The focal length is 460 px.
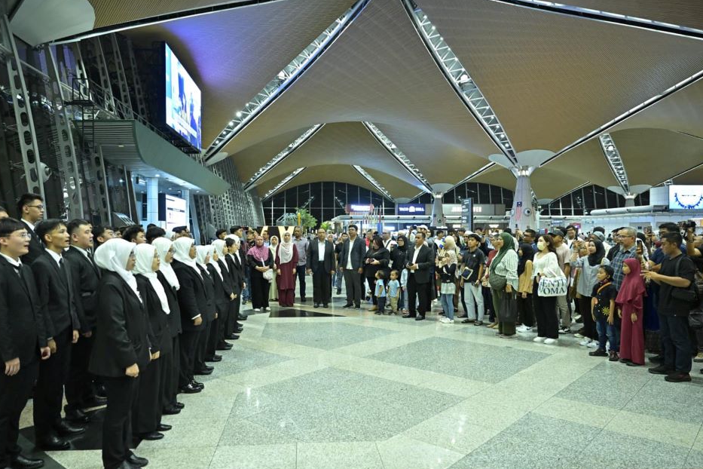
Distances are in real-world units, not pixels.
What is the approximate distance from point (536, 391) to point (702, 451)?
1521 millimetres

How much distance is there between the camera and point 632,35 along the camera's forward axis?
1484 centimetres

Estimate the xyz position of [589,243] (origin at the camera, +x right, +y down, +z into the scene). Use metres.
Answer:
(3.42, 0.14, 6.77)

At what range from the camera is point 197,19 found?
13943 millimetres

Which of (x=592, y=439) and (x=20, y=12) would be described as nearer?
(x=592, y=439)

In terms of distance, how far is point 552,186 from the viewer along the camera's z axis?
4871cm

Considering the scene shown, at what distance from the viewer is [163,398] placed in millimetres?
3837

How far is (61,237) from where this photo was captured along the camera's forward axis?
11.6 ft

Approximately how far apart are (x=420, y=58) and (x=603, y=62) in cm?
688

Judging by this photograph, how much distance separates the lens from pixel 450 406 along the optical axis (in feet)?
14.1

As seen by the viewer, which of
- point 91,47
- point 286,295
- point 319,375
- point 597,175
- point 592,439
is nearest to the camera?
point 592,439

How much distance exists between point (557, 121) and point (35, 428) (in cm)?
2438

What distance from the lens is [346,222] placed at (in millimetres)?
28439

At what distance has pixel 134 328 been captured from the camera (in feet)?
9.77

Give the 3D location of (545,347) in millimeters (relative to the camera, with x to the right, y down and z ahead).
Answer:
(2844, 1653, 6857)

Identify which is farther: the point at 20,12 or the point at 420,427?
the point at 20,12

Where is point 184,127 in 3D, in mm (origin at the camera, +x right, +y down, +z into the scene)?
(-5876, -3781, 16241)

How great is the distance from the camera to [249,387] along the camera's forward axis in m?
4.84

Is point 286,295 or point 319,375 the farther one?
point 286,295

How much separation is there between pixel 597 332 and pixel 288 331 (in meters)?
4.73

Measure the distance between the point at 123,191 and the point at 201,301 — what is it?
1049 cm

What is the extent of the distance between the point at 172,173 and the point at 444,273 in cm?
958

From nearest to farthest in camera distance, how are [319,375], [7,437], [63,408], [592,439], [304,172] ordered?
[7,437]
[592,439]
[63,408]
[319,375]
[304,172]
